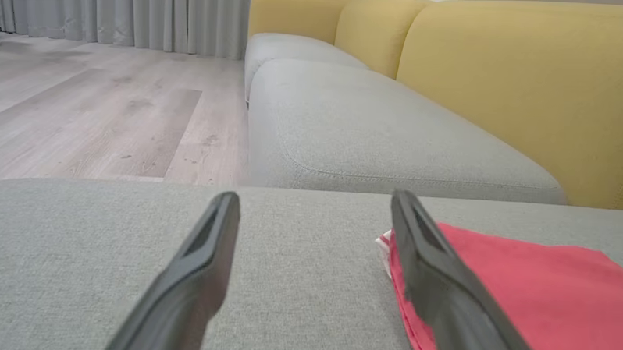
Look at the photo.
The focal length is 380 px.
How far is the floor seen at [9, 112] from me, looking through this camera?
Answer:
Maybe 150.3 cm.
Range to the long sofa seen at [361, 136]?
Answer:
Estimated at 69.7 cm.
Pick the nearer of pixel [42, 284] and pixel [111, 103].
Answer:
Pixel [42, 284], by the look of it.
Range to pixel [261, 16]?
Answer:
Depth: 265.1 cm.
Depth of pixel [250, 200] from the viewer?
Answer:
Depth: 39.7 cm.
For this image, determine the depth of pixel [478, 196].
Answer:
64.6 cm, roughly.
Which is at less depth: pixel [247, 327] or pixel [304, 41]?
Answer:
pixel [247, 327]
